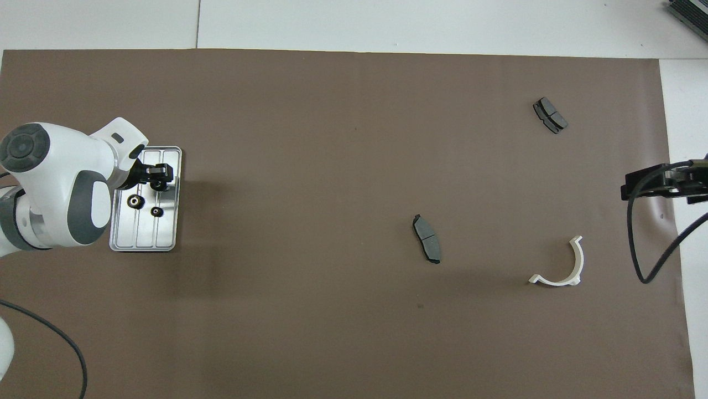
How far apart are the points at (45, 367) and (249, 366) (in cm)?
43.8
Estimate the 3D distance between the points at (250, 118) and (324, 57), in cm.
23.6
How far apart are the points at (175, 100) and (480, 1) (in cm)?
80.0
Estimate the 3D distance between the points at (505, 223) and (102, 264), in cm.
92.2
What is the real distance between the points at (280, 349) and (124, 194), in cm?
49.9
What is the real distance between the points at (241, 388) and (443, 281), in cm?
49.9
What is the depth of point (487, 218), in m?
0.88
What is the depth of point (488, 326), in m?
0.85
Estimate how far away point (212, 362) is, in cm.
82.4
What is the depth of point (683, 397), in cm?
82.1
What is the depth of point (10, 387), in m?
0.81
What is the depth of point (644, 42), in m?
0.94
